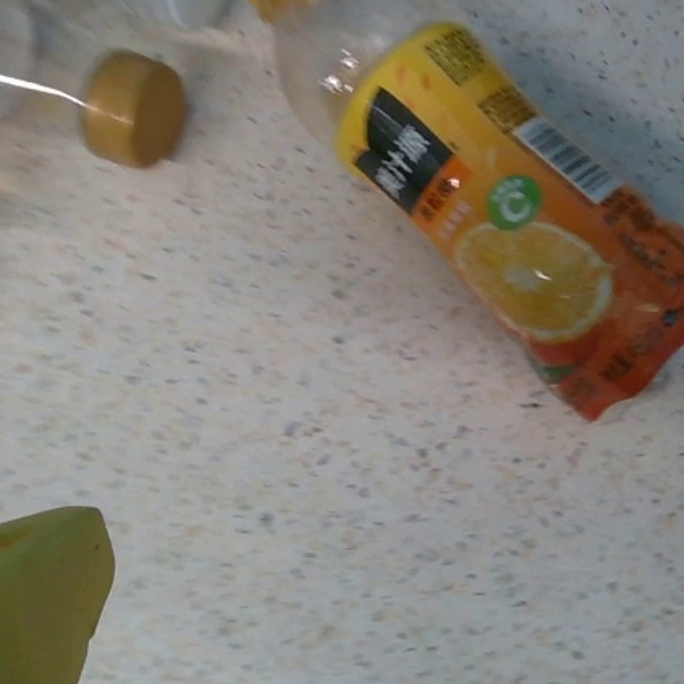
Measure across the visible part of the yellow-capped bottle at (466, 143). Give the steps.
Physical span ≈ 5.2 cm
Edges: (401, 209), (520, 90)
Span in the image = sqrt((520 - 401)^2 + (209 - 90)^2) = 168 px
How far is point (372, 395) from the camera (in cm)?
22.9
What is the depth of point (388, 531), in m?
0.217
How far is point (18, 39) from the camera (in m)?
0.215
